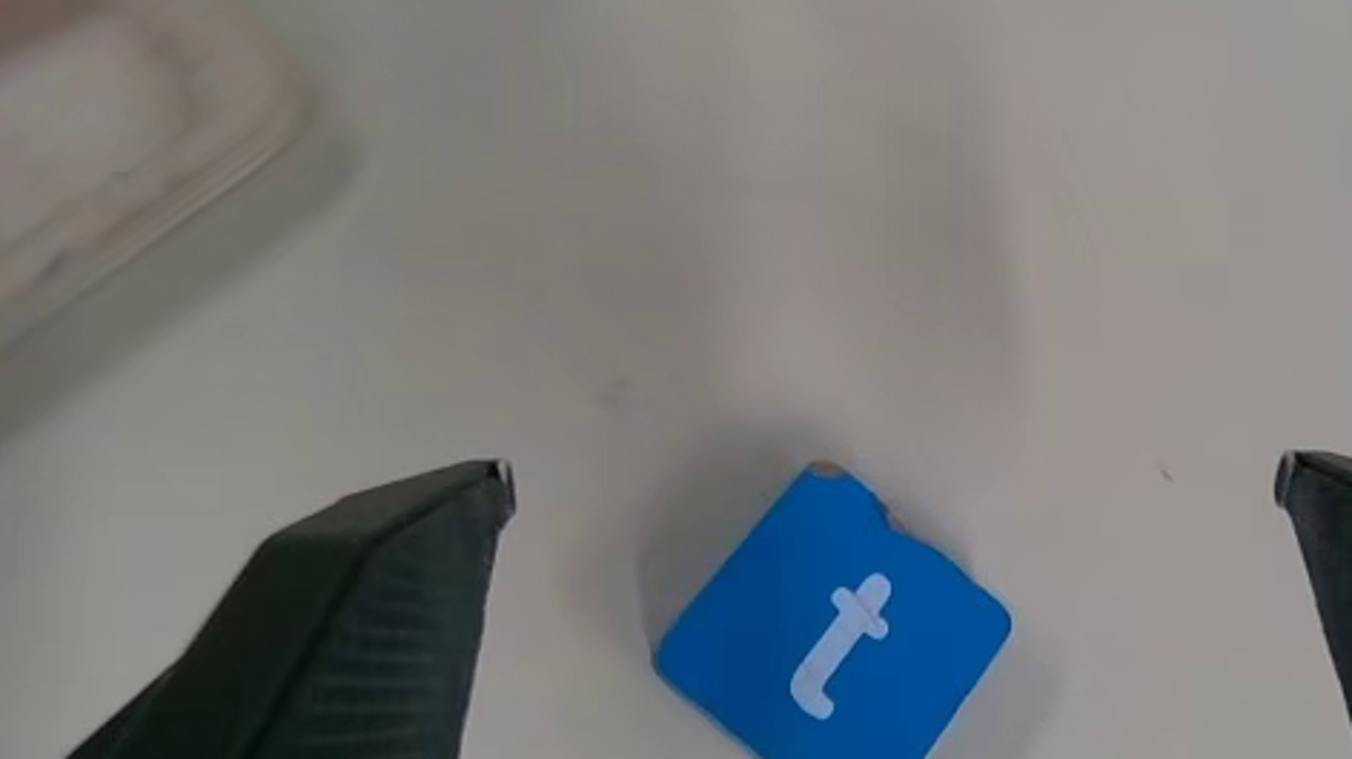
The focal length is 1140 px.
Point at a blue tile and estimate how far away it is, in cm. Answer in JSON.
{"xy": [840, 643], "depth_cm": 13.2}
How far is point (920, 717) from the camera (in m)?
0.131
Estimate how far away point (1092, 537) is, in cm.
15.4
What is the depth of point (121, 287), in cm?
14.0
